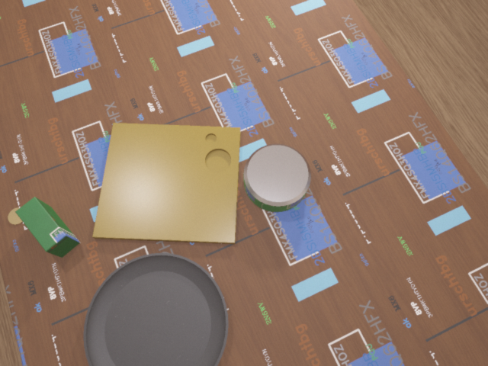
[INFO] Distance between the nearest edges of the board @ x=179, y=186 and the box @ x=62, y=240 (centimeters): 1.8 cm
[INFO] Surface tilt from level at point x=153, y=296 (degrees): 0 degrees
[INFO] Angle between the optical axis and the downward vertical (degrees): 20 degrees
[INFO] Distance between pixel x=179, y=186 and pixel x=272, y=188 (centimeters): 12.3 cm
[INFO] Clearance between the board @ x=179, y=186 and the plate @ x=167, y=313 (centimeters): 1.8 cm
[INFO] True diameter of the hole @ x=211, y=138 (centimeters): 1.5 cm
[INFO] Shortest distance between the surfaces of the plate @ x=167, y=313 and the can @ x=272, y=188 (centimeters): 10.4 cm
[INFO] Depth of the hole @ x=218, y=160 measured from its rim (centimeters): 0.5 cm
